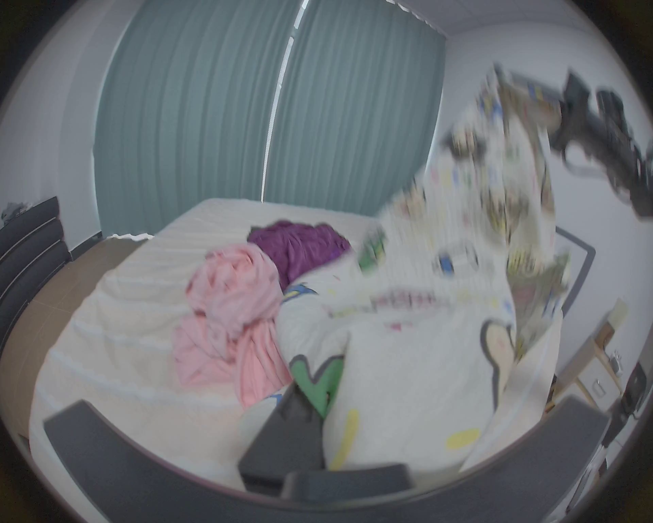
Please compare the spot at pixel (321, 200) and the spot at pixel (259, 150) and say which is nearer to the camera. the spot at pixel (259, 150)
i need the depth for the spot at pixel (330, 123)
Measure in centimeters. 123 cm
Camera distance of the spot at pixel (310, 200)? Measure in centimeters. 151 cm
